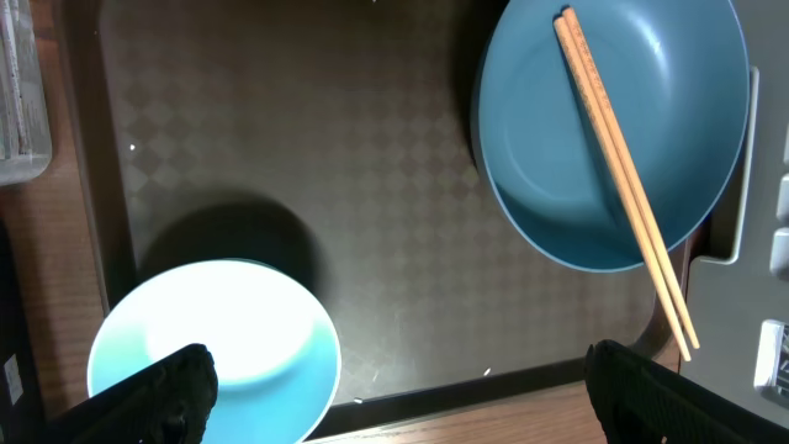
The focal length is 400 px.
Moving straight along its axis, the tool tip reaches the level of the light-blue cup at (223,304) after 12.2 cm.
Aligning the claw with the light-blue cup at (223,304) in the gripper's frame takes 10.3 cm to the left and 7.6 cm down.
